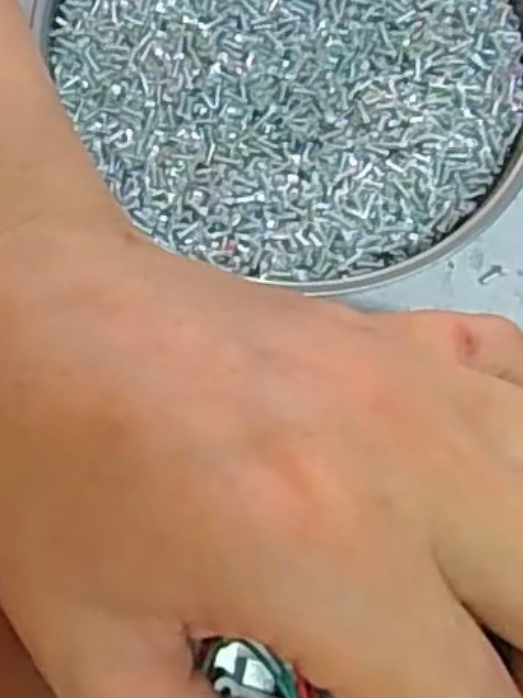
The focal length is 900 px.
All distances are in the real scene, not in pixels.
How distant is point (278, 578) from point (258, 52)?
0.159 m

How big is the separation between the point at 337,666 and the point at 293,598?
0.039 feet

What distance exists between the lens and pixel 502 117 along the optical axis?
0.245 meters

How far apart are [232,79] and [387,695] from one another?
16.3cm

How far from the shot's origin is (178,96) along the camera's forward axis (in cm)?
24.2

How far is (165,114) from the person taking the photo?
24.2cm

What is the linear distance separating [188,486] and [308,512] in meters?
0.018

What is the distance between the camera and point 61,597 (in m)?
0.153

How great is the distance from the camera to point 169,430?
14.4 centimetres

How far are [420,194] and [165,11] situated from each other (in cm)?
8.5

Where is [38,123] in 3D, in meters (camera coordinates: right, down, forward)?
(-0.046, -0.046, 0.179)

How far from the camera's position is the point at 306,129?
0.251 m

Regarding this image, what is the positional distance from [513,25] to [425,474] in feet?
0.505

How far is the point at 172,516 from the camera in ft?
0.458

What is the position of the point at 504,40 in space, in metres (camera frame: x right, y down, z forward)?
(0.066, -0.085, 0.248)

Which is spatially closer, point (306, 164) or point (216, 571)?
point (216, 571)

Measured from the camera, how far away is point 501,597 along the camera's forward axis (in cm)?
15.4

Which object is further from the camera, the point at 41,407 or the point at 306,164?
the point at 306,164

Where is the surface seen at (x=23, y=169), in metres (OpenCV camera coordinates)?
(-0.047, -0.035, 0.172)

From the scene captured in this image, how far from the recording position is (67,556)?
0.148 metres
